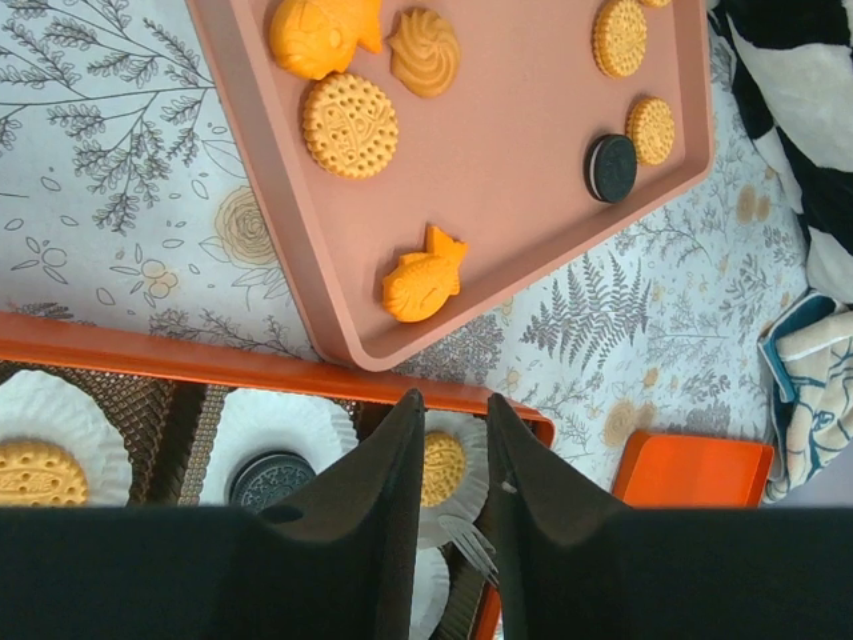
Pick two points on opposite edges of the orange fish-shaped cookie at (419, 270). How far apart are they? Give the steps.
Physical size ≈ 3.3 cm
Edge pixels: (403, 255), (446, 296)
Size in pixels = √((446 − 403)² + (296 − 255)²) = 59 px
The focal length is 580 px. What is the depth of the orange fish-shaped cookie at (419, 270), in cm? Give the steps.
Distance = focal length × physical size / size in pixels = 580 × 3.3 / 59 = 32.4 cm
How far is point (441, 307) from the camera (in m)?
0.331
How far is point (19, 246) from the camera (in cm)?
22.5
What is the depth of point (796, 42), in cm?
40.2
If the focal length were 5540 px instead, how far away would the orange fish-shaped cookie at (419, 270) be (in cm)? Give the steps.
Distance = focal length × physical size / size in pixels = 5540 × 3.3 / 59 = 309.9 cm
